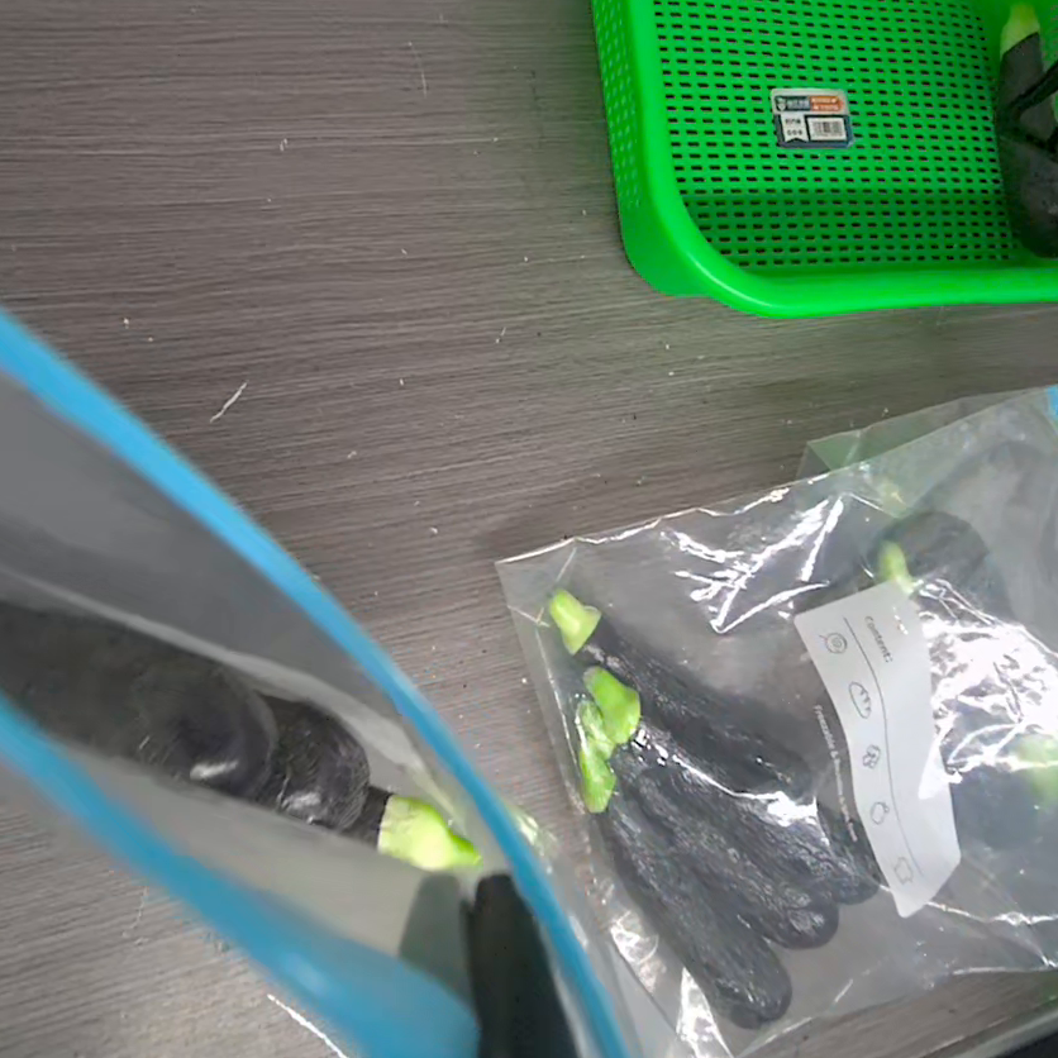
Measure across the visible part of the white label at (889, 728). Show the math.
True span ~ 13.3 cm
Endpoints: (849, 596), (938, 889)
Span in the image = sqrt((938 - 849)**2 + (889 - 596)**2) = 306 px
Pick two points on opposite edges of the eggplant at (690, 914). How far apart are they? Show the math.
True span ~ 12.7 cm
Endpoints: (604, 810), (777, 1019)
Span in the image = sqrt((777 - 604)**2 + (1019 - 810)**2) = 271 px
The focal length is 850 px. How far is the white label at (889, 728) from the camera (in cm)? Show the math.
Depth = focal length * true span / span in the image = 850 * 13.3 / 306 = 36.9 cm
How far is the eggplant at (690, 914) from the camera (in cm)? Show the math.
Depth = focal length * true span / span in the image = 850 * 12.7 / 271 = 39.8 cm
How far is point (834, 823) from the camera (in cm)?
37.8
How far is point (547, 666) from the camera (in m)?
0.40
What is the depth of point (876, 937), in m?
0.41
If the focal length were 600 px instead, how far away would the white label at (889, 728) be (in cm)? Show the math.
Depth = focal length * true span / span in the image = 600 * 13.3 / 306 = 26.1 cm
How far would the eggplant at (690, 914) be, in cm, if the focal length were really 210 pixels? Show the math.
Depth = focal length * true span / span in the image = 210 * 12.7 / 271 = 9.8 cm
